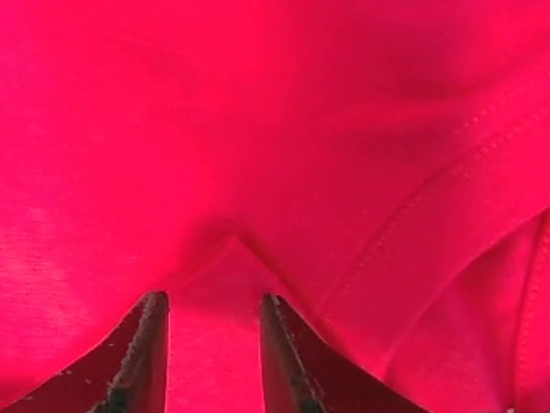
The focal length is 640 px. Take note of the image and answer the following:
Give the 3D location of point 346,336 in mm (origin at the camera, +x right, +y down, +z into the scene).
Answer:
(17, 31, 152)

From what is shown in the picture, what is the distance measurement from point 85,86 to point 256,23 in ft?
0.135

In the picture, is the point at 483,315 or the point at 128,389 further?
the point at 483,315

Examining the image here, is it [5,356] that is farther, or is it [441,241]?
[5,356]

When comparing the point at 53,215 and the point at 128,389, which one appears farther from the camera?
the point at 53,215

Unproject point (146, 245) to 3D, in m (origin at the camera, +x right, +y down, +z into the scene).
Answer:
(-0.032, 0.010, 0.156)

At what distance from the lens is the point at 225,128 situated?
14.6 centimetres

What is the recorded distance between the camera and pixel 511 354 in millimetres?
155

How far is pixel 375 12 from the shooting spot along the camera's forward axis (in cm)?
13.8

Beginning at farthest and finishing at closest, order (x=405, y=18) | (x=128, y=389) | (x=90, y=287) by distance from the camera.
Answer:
(x=90, y=287), (x=405, y=18), (x=128, y=389)

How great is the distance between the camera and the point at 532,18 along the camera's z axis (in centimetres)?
13.6

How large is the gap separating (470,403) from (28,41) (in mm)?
134

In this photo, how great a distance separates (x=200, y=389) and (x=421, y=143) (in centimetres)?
8.3

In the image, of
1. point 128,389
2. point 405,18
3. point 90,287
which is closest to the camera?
point 128,389

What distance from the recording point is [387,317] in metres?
0.150

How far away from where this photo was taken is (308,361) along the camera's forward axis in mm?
102

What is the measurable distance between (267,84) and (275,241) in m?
0.037

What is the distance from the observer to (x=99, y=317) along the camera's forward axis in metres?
0.162

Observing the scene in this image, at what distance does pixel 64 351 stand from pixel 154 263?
0.120 ft

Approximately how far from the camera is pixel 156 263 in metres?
0.158

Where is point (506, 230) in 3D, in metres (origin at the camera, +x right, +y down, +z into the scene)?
(0.049, 0.005, 0.142)

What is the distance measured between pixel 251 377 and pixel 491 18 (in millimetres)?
101

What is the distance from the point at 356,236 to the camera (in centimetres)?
15.1
